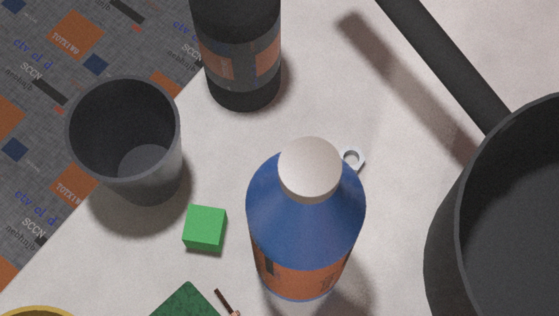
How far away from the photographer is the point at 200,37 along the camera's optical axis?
0.48 meters

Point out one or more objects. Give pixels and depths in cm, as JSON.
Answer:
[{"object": "bottle", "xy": [304, 218], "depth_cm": 36.0}, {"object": "cup", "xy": [128, 138], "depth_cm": 54.7}, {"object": "block", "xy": [204, 228], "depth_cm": 51.7}, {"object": "nut", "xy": [355, 153], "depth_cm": 55.7}]

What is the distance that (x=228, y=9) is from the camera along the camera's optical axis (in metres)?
0.44

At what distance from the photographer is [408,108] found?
57.7 centimetres

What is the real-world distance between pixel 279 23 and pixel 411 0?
0.294 ft

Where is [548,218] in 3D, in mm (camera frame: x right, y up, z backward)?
(202, -46, -542)

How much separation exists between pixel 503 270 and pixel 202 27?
0.28 meters

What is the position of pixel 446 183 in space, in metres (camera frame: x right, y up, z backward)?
(0.129, -0.020, -0.556)

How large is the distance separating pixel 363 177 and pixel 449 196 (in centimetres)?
9.4

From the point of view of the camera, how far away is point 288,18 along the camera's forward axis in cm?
60.5

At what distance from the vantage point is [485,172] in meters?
0.56

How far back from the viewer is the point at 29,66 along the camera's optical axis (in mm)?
1380

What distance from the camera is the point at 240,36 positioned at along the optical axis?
1.506ft

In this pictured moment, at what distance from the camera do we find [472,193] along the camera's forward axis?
549mm

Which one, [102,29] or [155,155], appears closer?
[155,155]

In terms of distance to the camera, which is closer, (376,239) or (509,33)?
(376,239)

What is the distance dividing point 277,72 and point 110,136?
133 mm

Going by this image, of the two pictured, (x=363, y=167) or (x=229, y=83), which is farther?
(x=363, y=167)
